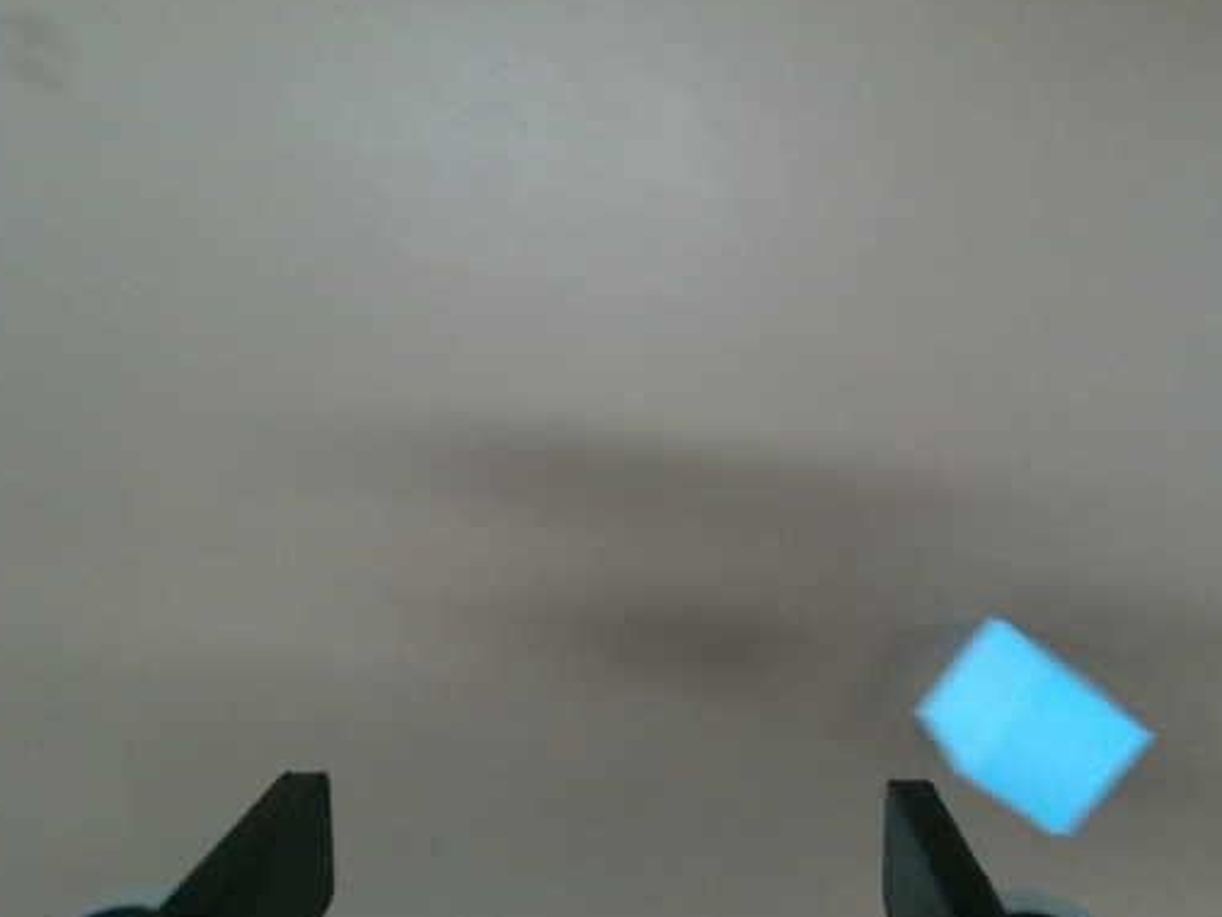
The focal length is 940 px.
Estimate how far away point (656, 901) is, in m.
0.46
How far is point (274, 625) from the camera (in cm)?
43.0
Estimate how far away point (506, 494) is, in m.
0.42
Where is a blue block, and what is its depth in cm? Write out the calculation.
Location: (1015, 719)
Edge pixels: (982, 788), (1075, 671)
Span in the image = √((1075 - 982)² + (788 - 671)²) = 149 px
True span ≈ 6.2 cm
Distance = focal length · true span / span in the image = 940 · 6.2 / 149 = 39.1 cm
